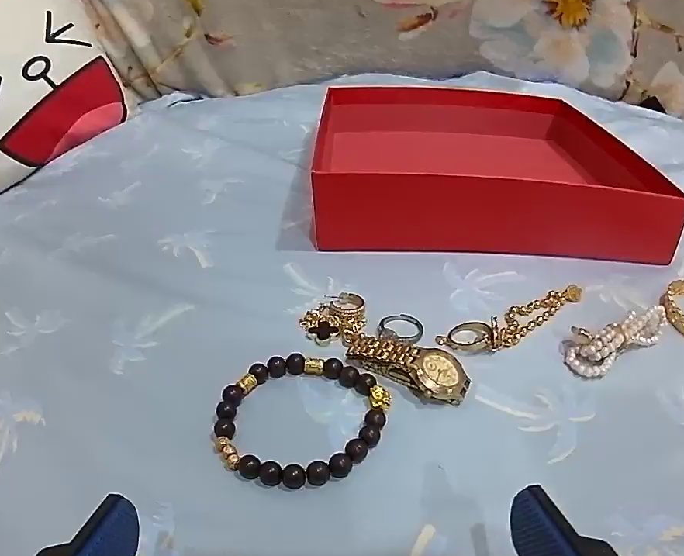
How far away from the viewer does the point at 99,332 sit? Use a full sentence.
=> The point at 99,332 appears at a camera distance of 21.9 cm.
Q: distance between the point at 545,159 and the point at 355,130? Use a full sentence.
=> The point at 545,159 and the point at 355,130 sit about 18.7 cm from each other.
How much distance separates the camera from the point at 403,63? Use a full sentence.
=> The distance between the lens and the point at 403,63 is 58.9 cm.
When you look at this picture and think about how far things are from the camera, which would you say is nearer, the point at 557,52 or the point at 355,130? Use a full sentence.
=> Checking the point at 557,52 against the point at 355,130, the one with less depth is the point at 355,130.
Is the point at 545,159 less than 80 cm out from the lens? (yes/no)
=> yes
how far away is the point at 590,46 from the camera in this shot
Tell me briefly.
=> The point at 590,46 sits 52.1 cm from the camera.
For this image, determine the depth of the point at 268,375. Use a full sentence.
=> Seen from the camera, the point at 268,375 lies at a depth of 19.3 cm.
